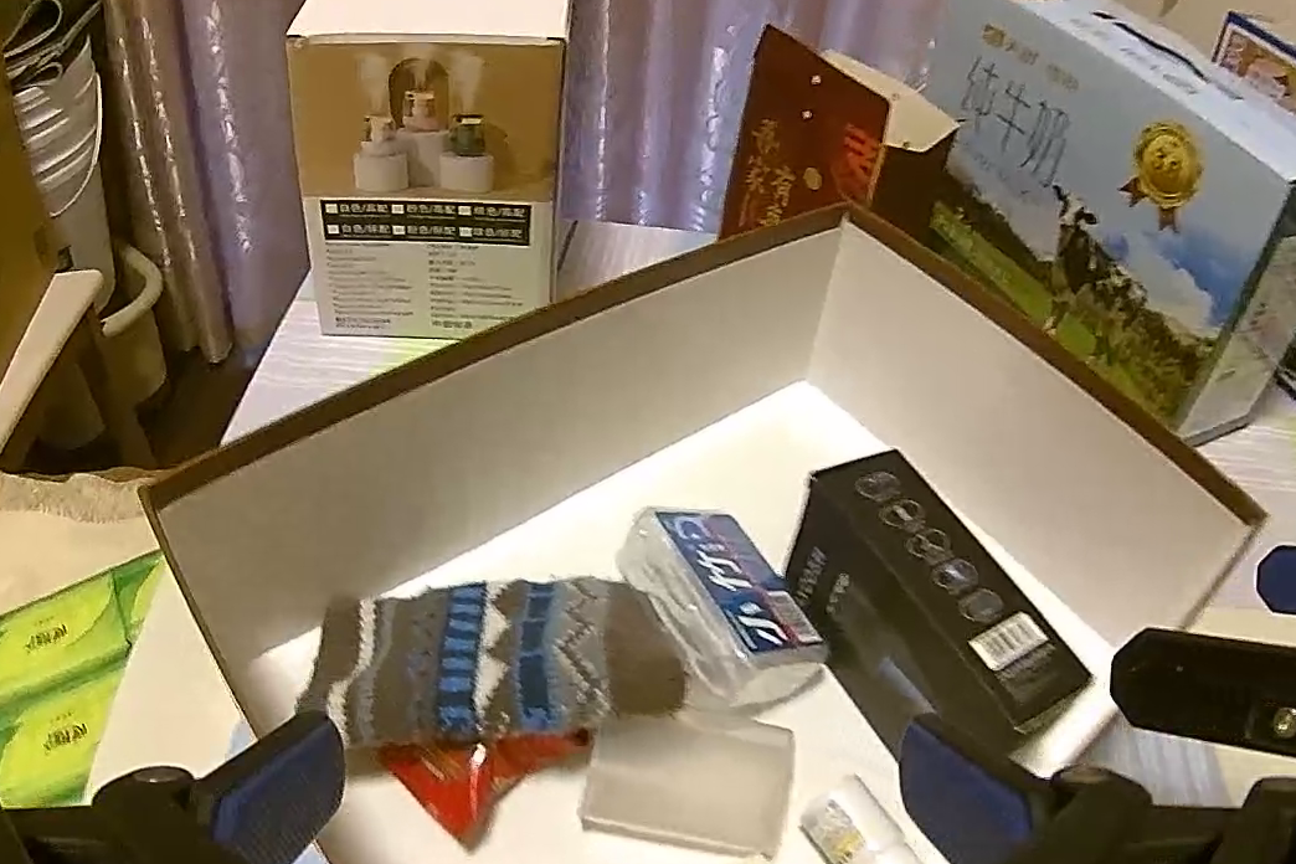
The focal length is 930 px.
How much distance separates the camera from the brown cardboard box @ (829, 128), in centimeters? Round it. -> Roughly 43 centimeters
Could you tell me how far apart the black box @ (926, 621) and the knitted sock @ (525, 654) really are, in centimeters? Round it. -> Roughly 14 centimeters
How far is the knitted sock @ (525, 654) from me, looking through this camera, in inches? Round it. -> Roughly 12 inches
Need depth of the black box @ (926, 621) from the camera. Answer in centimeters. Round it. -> Roughly 31 centimeters
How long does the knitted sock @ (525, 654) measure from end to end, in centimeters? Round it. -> Roughly 13 centimeters
